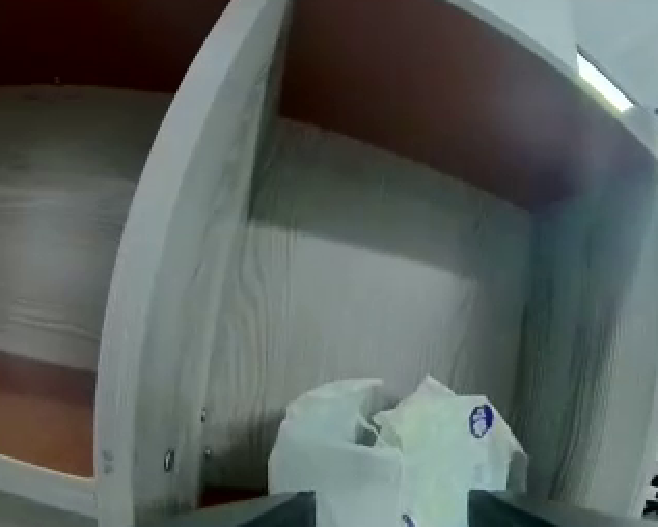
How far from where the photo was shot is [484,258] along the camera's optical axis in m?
0.253

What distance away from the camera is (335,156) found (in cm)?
24.6

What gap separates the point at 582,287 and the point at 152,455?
0.278 metres

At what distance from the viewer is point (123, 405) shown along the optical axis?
0.236 feet

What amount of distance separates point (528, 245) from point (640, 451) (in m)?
0.205

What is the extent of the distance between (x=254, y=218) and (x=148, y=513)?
0.601 feet

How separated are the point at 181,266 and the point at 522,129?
0.213m

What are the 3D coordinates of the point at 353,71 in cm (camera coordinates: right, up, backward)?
(1.1, 11.8, -18.6)

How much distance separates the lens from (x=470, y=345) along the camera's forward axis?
0.234m

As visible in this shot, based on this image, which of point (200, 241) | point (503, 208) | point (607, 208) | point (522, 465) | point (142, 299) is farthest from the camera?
point (503, 208)

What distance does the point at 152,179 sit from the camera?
0.085m

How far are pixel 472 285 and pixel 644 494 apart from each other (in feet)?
0.669

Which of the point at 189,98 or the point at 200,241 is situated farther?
the point at 200,241

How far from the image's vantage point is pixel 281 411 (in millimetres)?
201

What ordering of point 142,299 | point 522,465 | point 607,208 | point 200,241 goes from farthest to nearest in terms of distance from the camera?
point 607,208
point 522,465
point 200,241
point 142,299

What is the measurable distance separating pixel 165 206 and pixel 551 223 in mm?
290

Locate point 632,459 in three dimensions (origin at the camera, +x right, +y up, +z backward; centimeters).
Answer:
(18.3, -11.3, -10.9)

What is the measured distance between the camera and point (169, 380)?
0.102 m

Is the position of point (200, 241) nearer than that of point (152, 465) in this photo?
No

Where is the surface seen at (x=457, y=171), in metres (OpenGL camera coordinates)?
(0.105, 0.082, -0.253)

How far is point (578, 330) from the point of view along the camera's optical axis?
0.185 meters

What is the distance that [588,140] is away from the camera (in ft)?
0.537
